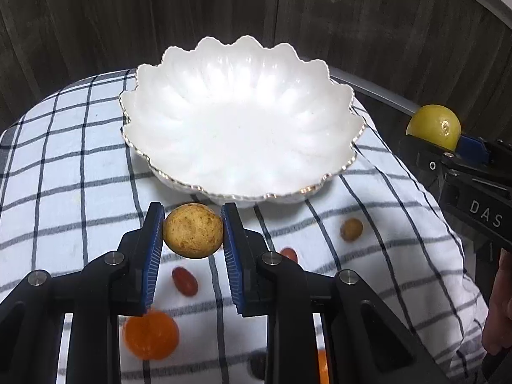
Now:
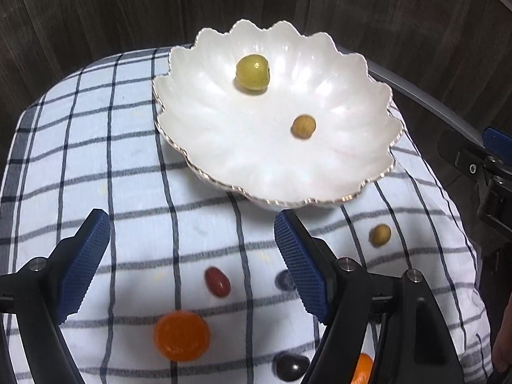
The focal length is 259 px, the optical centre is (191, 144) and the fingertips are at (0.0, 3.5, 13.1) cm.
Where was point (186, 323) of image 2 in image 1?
[155, 323]
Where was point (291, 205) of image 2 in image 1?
[247, 199]
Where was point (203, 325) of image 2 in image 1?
[172, 325]
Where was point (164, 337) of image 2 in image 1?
[134, 337]
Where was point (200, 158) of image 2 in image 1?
[164, 163]
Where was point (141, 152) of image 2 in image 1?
[112, 164]
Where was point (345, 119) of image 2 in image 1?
[309, 123]
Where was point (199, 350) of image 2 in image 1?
[169, 350]
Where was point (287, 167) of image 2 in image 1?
[250, 168]
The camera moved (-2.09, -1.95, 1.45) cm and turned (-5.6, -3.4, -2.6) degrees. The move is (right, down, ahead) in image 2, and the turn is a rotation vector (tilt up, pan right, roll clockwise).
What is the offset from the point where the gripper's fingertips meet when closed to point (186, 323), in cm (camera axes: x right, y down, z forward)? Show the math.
Same point in image 1: (155, 323)
Lens distortion: too large to triangulate
Depth ≈ 15.9 cm
Right of the camera ≈ -0.4 cm
Down from the camera ≈ 13.3 cm
Offset = (right, down, depth) - fingertips = (-0.4, 13.3, 15.9) - (0.0, 3.5, 13.1) = (-0.4, 9.8, 2.8) cm
Would the fingertips close on that exact spot? no
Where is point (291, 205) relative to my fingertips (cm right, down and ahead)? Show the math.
Same point in image 1: (247, 199)
Lens distortion: too large to triangulate
Depth ≈ 17.7 cm
Right of the camera ≈ 7.3 cm
Down from the camera ≈ 4.5 cm
Offset = (right, down, depth) - fingertips = (7.3, 4.5, 17.7) - (0.0, 3.5, 13.1) = (7.3, 1.0, 4.6) cm
Would the fingertips close on that exact spot? no
